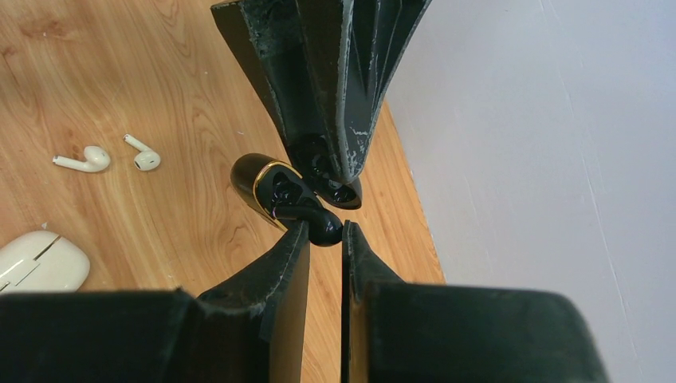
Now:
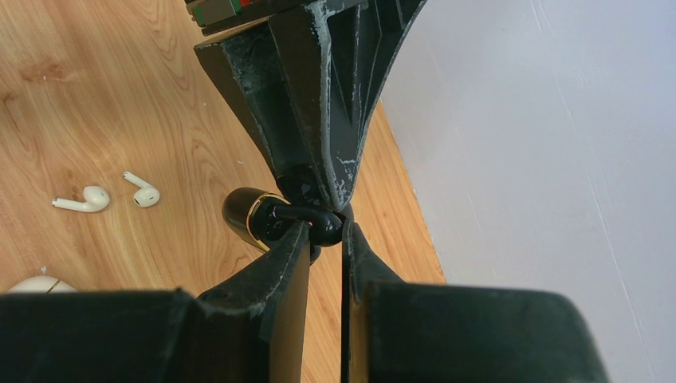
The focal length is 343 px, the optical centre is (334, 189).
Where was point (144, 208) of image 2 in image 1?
[144, 172]
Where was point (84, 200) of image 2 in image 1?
[85, 160]
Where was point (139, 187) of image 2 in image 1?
[140, 151]
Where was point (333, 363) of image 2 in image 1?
[328, 335]
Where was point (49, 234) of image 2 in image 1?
[50, 192]
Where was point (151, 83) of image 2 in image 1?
[152, 47]
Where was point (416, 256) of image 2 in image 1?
[411, 237]
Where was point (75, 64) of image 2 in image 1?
[75, 22]
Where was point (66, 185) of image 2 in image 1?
[66, 144]
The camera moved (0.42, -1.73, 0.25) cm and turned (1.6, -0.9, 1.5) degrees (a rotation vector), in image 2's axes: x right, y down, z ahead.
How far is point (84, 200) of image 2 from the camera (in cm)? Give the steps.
Match in image 1: (85, 160)
Lens distortion: small
Without the rotation = (85, 160) rotated by (-1.6, 0.9, -1.5) degrees = (93, 176)
Disparity in y = 176 - 200 = -24 px
Pixels from centre = 176 - 189 = -13 px
Depth = (focal length * move down - pixels from centre * move ahead) / disparity = (343 * (-1.73) - (-13) * 0.25) / (-24) = (-593.39 - (-3.25)) / (-24) = -590.14 / (-24) = 24.6 cm
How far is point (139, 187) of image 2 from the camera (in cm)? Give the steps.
Match in image 1: (140, 151)
Lens distortion: small
Without the rotation = (140, 151) rotated by (-1.6, 0.9, -1.5) degrees = (147, 166)
Disparity in y = 166 - 187 = -21 px
Pixels from centre = 166 - 189 = -23 px
Depth = (focal length * move down - pixels from centre * move ahead) / disparity = (343 * (-1.73) - (-23) * 0.25) / (-21) = (-593.39 - (-5.75)) / (-21) = -587.64 / (-21) = 28.0 cm
